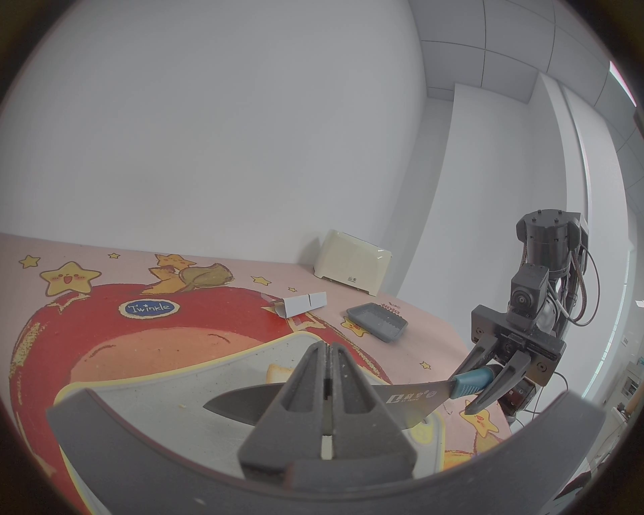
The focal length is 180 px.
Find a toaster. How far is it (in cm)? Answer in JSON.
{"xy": [351, 263], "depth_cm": 56.9}
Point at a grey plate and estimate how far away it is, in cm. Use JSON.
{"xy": [377, 321], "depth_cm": 35.8}
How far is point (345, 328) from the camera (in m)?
0.288
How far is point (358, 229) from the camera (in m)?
0.974
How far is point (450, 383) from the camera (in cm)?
8.3
